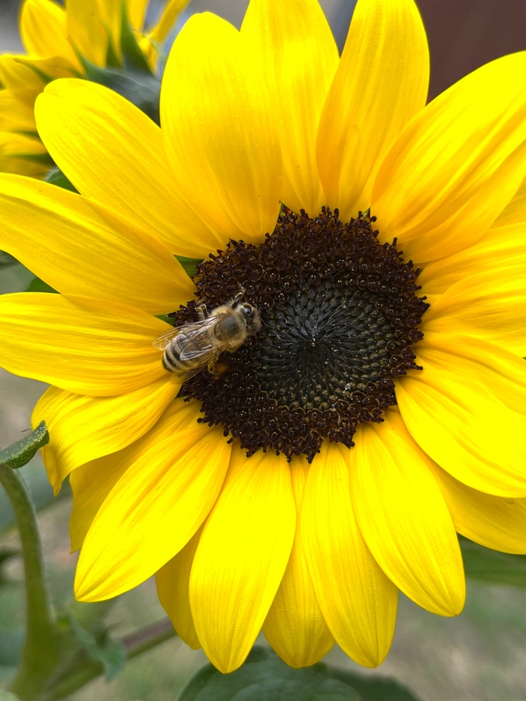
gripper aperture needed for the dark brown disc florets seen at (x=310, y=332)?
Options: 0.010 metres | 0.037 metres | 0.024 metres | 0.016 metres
0.037 metres
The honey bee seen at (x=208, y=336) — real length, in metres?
0.014 metres
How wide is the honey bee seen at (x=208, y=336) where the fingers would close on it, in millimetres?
7 millimetres
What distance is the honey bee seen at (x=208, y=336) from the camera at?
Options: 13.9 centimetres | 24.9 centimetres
13.9 centimetres
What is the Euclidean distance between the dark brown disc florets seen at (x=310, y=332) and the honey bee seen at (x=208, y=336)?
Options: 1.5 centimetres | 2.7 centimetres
1.5 centimetres
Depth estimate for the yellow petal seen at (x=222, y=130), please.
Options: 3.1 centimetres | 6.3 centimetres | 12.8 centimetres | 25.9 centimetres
12.8 centimetres
